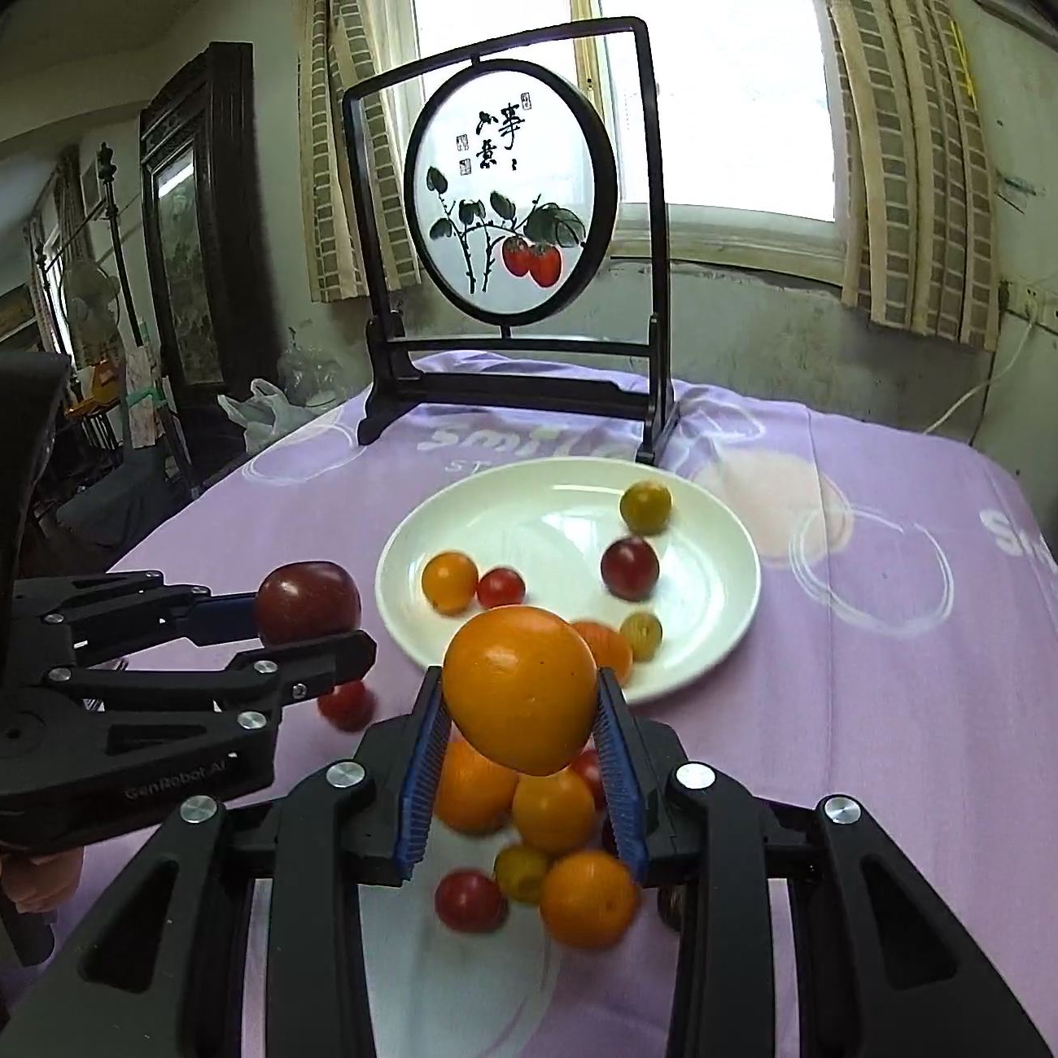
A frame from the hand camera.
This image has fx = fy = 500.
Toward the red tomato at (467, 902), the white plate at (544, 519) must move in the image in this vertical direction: down.
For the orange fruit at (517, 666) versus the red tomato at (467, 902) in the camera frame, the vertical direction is up.
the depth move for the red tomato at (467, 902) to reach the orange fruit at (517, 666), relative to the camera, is closer
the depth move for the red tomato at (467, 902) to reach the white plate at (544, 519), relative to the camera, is farther
